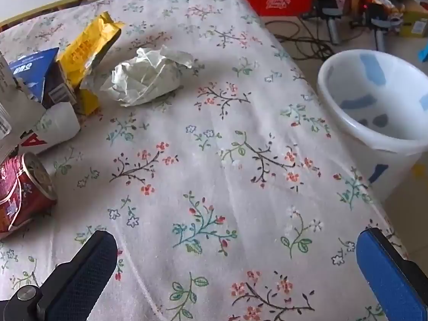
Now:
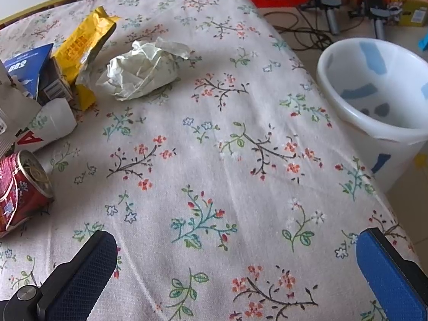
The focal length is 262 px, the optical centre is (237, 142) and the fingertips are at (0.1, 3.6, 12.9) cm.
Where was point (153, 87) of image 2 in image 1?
[157, 94]
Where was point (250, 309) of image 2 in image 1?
[248, 313]
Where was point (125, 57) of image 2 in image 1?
[130, 64]
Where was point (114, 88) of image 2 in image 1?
[118, 94]
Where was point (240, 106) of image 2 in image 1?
[242, 115]
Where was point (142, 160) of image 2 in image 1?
[145, 165]
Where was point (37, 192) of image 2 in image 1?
[41, 194]
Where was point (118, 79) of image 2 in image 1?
[122, 85]
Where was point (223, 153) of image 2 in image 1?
[224, 161]
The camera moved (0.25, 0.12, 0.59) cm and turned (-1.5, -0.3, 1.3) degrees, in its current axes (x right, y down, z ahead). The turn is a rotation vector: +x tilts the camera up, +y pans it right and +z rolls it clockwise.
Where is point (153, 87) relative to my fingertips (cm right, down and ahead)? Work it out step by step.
Same point in image 1: (157, 94)
Lens distortion: small
Corrected for the turn = (157, 94) rotated by (1.5, 0.3, -1.3) degrees = (157, 89)
Parallax in x = 157 − 153 = 4 px, too small to triangulate
Depth by eye ≈ 25.6 cm
Right of the camera ≈ -8.6 cm
Down from the camera ≈ -5.6 cm
Offset = (right, down, depth) − fingertips = (-8.6, -5.6, 25.6) − (0.1, 3.6, 12.9) = (-8.7, -9.2, 12.7) cm
Between the fingers? no
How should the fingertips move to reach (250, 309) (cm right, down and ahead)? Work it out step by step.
Same point in image 1: (248, 313)
Lens distortion: too large to triangulate
Depth by eye ≈ 14.8 cm
Right of the camera ≈ 0.9 cm
Down from the camera ≈ 11.1 cm
Offset = (right, down, depth) − fingertips = (0.9, 11.1, 14.8) − (0.1, 3.6, 12.9) = (0.8, 7.5, 1.9) cm
Between the fingers? no
